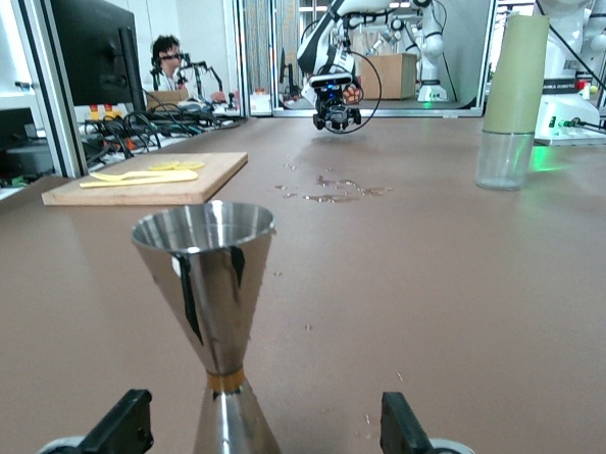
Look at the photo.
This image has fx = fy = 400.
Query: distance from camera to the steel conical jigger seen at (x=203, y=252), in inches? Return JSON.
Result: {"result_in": 4.4}
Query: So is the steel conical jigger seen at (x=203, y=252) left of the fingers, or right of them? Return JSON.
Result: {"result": "left"}
